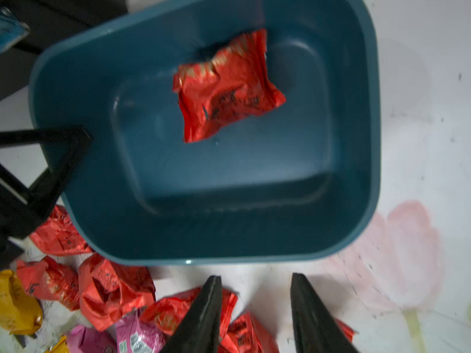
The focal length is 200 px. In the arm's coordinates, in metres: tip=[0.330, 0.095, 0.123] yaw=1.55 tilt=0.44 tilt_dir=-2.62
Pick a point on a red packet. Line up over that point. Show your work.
Red packet: pixel (49, 280)
Going straight down, the gripper lands at: (275, 230)
Offset right in the image: about -0.298 m
Offset up in the image: about -0.096 m
Image right, in the arm's axes = (cos(yaw), sin(yaw)) = (cos(1.55), sin(1.55)) = (0.021, 1.000)
Image up, in the arm's axes = (-sin(yaw), cos(yaw)) = (-1.000, 0.021)
Move = offset right * image right + offset up * image up = -0.298 * (0.021, 1.000) + (-0.096) * (-1.000, 0.021) = (0.090, -0.300) m
Goal = tip + move = (0.330, 0.095) + (0.090, -0.300) = (0.420, -0.205) m
Distance to move = sqrt(0.090^2 + (-0.300)^2) = 0.313 m
Lined up before the move (within 0.02 m)? 0.313 >= 0.02, so no
